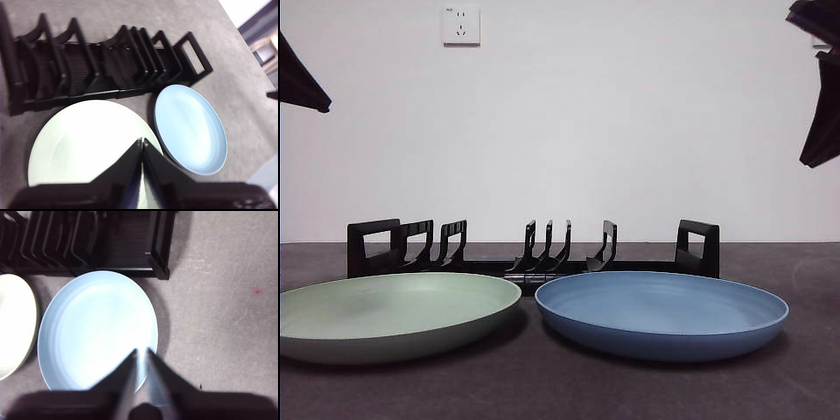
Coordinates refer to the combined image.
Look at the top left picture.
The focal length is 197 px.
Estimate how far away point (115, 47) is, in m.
0.39
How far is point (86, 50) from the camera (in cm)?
28.2
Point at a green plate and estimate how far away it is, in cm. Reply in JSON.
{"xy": [87, 139], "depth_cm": 30.3}
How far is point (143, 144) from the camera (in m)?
0.12
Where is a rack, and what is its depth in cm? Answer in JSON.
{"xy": [100, 65], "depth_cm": 38.0}
